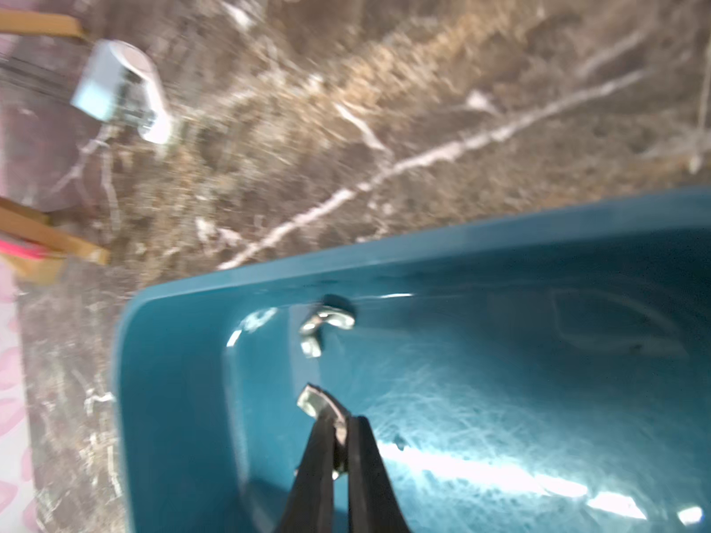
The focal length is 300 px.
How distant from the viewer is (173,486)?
0.151m

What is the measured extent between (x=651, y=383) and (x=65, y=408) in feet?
1.712

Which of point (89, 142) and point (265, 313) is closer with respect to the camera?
point (265, 313)

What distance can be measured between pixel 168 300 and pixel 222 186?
0.094 m

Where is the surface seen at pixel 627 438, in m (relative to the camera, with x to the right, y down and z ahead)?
(0.089, 0.053, 0.105)

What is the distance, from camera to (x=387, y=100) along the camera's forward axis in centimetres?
13.9

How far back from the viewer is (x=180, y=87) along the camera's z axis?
20.7 cm

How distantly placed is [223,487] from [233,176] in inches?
7.03

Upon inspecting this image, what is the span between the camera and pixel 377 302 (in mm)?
143

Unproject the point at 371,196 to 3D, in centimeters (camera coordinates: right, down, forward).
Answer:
(0.7, -3.1, 14.5)

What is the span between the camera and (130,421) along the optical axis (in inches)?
5.48

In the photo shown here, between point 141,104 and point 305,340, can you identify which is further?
point 141,104

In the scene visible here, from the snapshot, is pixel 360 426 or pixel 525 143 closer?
pixel 360 426

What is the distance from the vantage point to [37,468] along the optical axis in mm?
395

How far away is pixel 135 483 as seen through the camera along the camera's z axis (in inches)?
5.45

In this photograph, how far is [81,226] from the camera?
293mm

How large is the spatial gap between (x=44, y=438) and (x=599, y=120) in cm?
63.5
